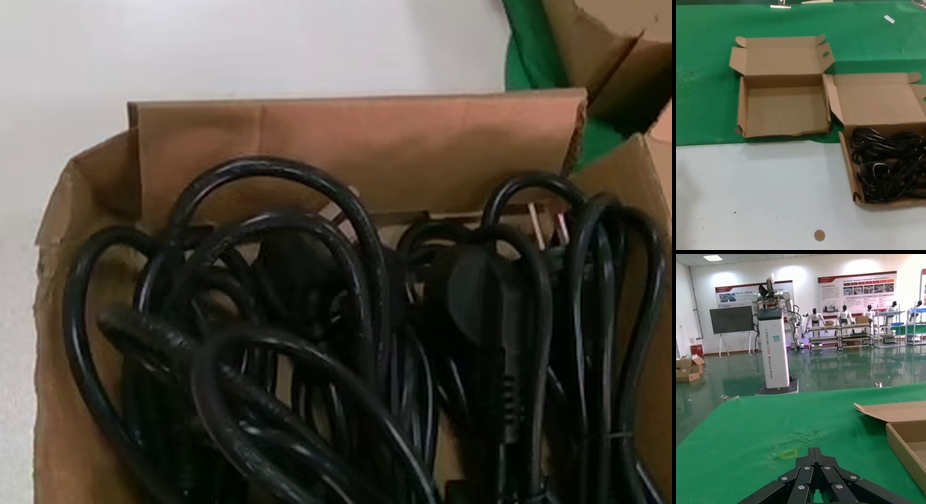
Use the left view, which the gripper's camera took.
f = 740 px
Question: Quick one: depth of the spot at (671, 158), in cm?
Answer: 29.4 cm

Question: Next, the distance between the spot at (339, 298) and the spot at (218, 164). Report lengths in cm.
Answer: 6.4 cm

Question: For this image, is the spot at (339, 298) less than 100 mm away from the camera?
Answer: No

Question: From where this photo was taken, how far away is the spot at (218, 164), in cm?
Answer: 26.0 cm

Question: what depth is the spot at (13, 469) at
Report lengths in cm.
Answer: 24.6 cm

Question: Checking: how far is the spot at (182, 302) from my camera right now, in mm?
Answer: 236 mm

